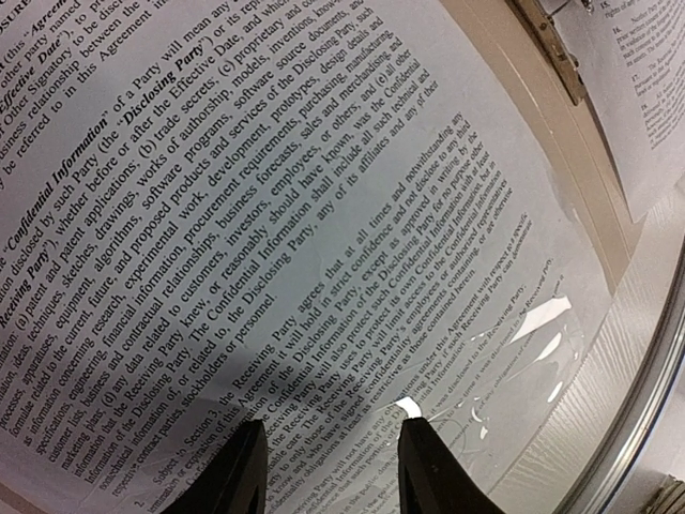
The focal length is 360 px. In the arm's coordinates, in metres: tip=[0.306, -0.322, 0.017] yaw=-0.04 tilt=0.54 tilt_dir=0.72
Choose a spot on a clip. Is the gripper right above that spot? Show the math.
Clip: pixel (538, 20)
Where the gripper would land: (319, 420)
Error right in the image ≈ 0.089 m
Error up in the image ≈ 0.147 m
Image right, in the arm's axes = (cos(yaw), sin(yaw)) = (cos(-0.04), sin(-0.04)) = (0.999, -0.040)
Image up, in the arm's axes = (-sin(yaw), cos(yaw)) = (0.040, 0.999)
Move = error right × image right + error up × image up = 0.089 × (0.999, -0.040) + 0.147 × (0.040, 0.999) = (0.095, 0.143) m
Target = tip + move = (0.306, -0.322) + (0.095, 0.143) = (0.401, -0.179) m
Distance to move = √(0.095² + 0.143²) = 0.172 m
Lined up (within 0.02 m)? 0.172 ≥ 0.02, so no
